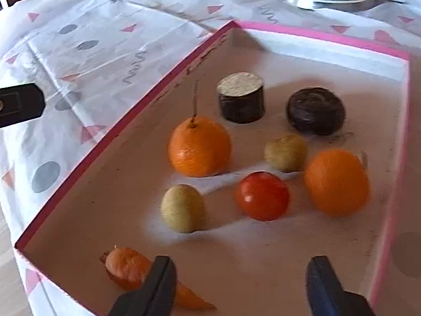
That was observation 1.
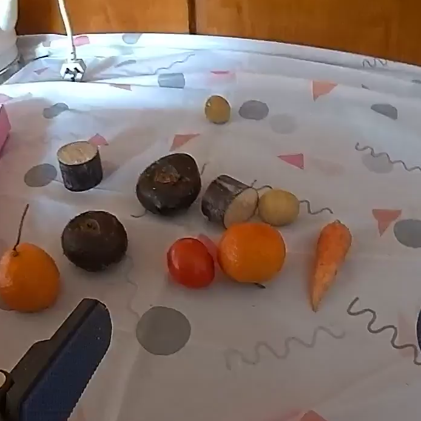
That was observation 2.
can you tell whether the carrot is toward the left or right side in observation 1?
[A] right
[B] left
B
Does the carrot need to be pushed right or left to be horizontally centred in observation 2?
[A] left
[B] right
A
